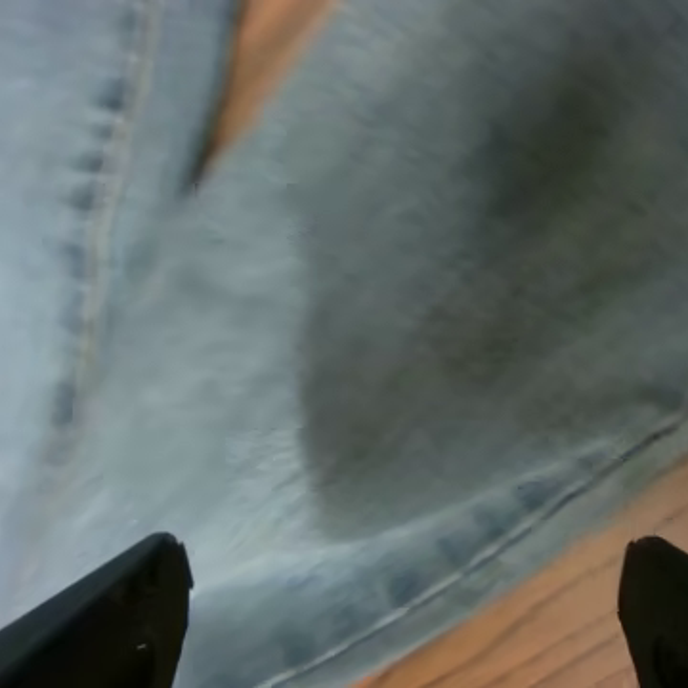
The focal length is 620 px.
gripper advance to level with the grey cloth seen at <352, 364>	0.08 m
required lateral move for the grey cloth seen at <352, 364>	left
